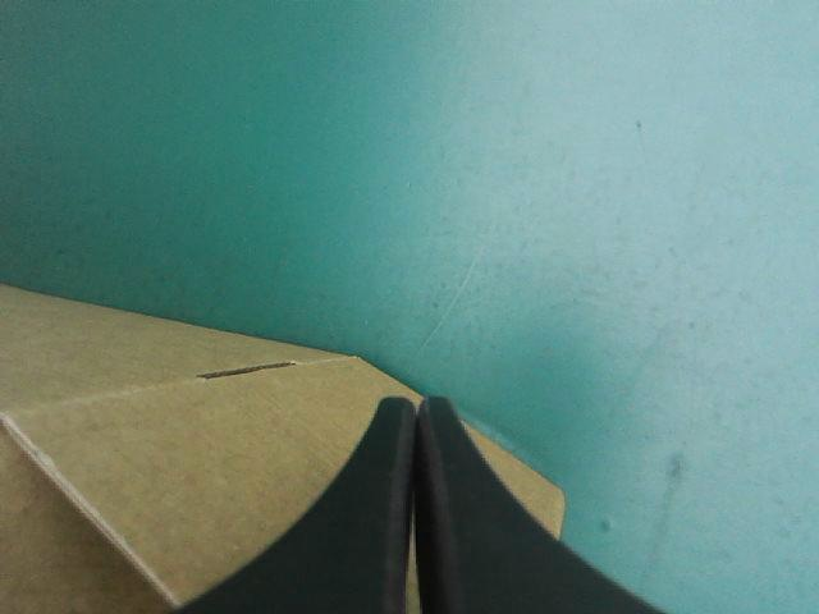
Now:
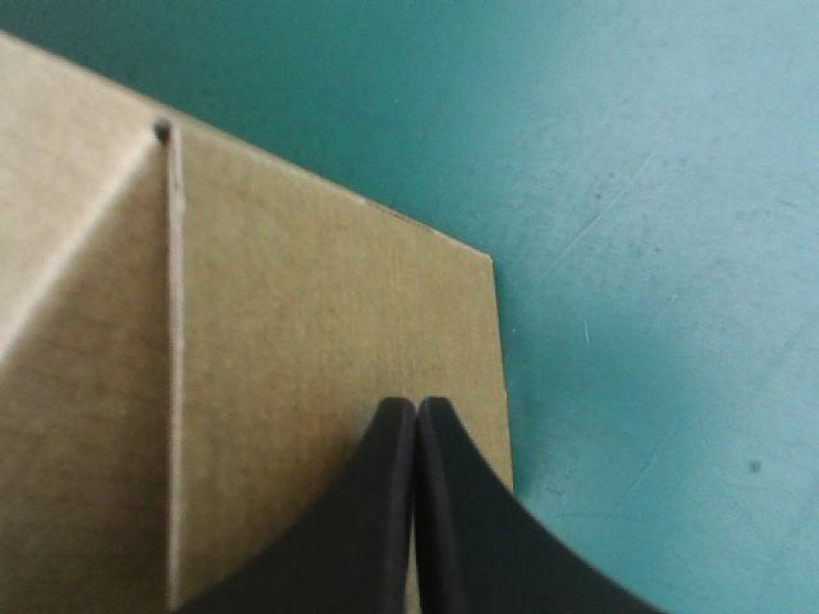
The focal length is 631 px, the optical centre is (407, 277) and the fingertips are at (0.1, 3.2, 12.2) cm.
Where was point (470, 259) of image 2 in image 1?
[337, 365]
